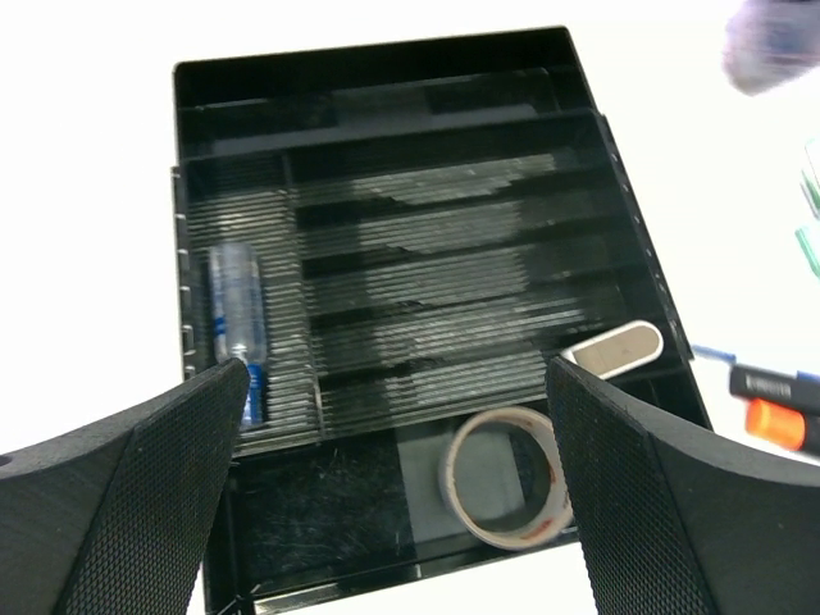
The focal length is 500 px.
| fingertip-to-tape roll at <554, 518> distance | 21.3 centimeters |
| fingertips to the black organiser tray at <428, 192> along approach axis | 25.8 centimeters |
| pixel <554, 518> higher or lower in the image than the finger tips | lower |
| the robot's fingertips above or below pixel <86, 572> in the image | above |
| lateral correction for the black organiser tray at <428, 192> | right 1.8 centimeters |
